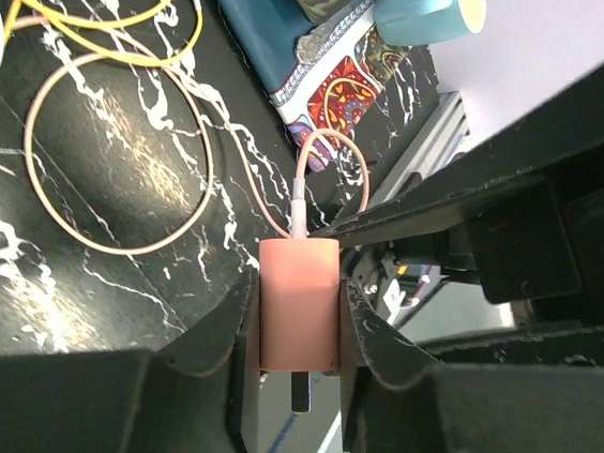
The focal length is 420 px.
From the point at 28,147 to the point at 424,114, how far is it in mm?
525

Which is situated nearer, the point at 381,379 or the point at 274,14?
the point at 381,379

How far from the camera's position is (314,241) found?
0.135 meters

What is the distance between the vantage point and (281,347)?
0.128 metres

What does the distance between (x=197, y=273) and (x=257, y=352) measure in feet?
0.736

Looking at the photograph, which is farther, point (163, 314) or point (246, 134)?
point (246, 134)

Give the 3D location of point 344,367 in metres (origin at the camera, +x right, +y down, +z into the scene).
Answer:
(0.011, 0.038, 0.111)

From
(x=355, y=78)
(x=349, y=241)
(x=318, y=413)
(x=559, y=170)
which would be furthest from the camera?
(x=355, y=78)

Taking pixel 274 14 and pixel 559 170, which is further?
pixel 274 14

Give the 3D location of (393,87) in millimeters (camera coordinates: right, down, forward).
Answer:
(115, -175, 522)

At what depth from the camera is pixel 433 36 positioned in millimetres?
458

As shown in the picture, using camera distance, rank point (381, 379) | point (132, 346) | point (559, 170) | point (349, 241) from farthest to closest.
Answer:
point (132, 346)
point (349, 241)
point (559, 170)
point (381, 379)

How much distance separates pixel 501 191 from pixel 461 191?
0.040 feet

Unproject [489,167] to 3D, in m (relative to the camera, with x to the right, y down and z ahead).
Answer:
(0.060, -0.019, 0.132)

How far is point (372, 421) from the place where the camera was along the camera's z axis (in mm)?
68

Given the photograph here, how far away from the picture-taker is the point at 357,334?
9.1 cm

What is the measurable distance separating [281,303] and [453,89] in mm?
658

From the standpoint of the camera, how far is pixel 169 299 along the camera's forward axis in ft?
0.964

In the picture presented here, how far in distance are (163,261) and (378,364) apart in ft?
0.796

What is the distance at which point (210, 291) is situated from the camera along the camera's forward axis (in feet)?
1.048

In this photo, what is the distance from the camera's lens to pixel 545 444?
0.099 ft

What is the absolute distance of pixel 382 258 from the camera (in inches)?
19.15
